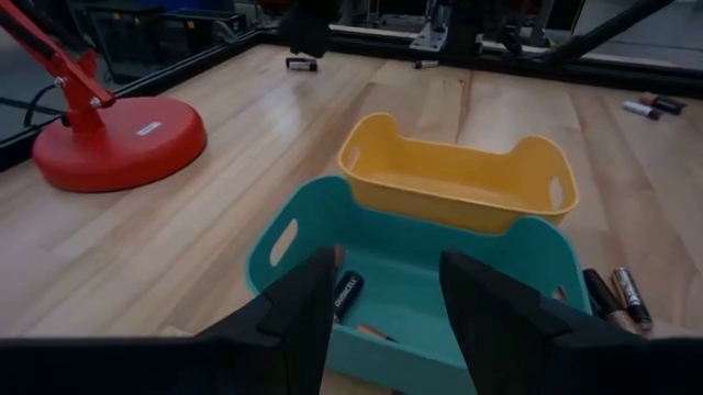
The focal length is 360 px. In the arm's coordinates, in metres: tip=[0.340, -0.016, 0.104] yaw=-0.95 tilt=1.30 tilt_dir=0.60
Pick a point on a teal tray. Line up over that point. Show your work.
Teal tray: pixel (393, 243)
Where the gripper would land: below the picture
Error right in the picture ≈ 0.023 m
Error up in the picture ≈ 0.103 m
Picture right, in the arm's axes = (cos(yaw), sin(yaw)) = (cos(-0.95), sin(-0.95)) = (0.582, -0.813)
Picture up, in the arm's axes = (-sin(yaw), cos(yaw)) = (0.813, 0.582)
Move = error right · picture right + error up · picture up = 0.023 · (0.582, -0.813) + 0.103 · (0.813, 0.582) = (0.097, 0.041) m
Goal = tip + move = (0.340, -0.016) + (0.097, 0.041) = (0.437, 0.025) m
Length of the move = √(0.097² + 0.041²) = 0.105 m
Lined up to begin with (within 0.02 m)? 0.105 ≥ 0.02, so no
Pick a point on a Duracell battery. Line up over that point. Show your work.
Duracell battery: pixel (623, 281)
Where the gripper would land: below the picture
Error right in the picture ≈ 0.172 m
Error up in the picture ≈ 0.080 m
Picture right, in the arm's axes = (cos(yaw), sin(yaw)) = (cos(-0.95), sin(-0.95)) = (0.582, -0.813)
Picture up, in the arm's axes = (-sin(yaw), cos(yaw)) = (0.813, 0.582)
Move = error right · picture right + error up · picture up = 0.172 · (0.582, -0.813) + 0.080 · (0.813, 0.582) = (0.165, -0.093) m
Goal = tip + move = (0.340, -0.016) + (0.165, -0.093) = (0.505, -0.109) m
Length of the move = √(0.165² + (-0.093)²) = 0.189 m
Lined up to begin with (within 0.02 m)? 0.189 ≥ 0.02, so no
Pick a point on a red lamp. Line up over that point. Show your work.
Red lamp: pixel (123, 142)
Where the gripper would land: below the picture
Error right in the picture ≈ -0.213 m
Error up in the picture ≈ 0.211 m
Picture right, in the arm's axes = (cos(yaw), sin(yaw)) = (cos(-0.95), sin(-0.95)) = (0.582, -0.813)
Picture up, in the arm's axes = (-sin(yaw), cos(yaw)) = (0.813, 0.582)
Move = error right · picture right + error up · picture up = -0.213 · (0.582, -0.813) + 0.211 · (0.813, 0.582) = (0.048, 0.296) m
Goal = tip + move = (0.340, -0.016) + (0.048, 0.296) = (0.388, 0.280) m
Length of the move = √(0.048² + 0.296²) = 0.300 m
Lined up to begin with (within 0.02 m)? 0.300 ≥ 0.02, so no
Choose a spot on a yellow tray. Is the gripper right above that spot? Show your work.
Yellow tray: pixel (447, 184)
Where the gripper would land: below the picture
Error right in the picture ≈ 0.078 m
Error up in the picture ≈ 0.186 m
Picture right, in the arm's axes = (cos(yaw), sin(yaw)) = (cos(-0.95), sin(-0.95)) = (0.582, -0.813)
Picture up, in the arm's axes = (-sin(yaw), cos(yaw)) = (0.813, 0.582)
Move = error right · picture right + error up · picture up = 0.078 · (0.582, -0.813) + 0.186 · (0.813, 0.582) = (0.197, 0.045) m
Goal = tip + move = (0.340, -0.016) + (0.197, 0.045) = (0.537, 0.029) m
Length of the move = √(0.197² + 0.045²) = 0.202 m
Lined up (within 0.02 m)? 0.202 ≥ 0.02, so no
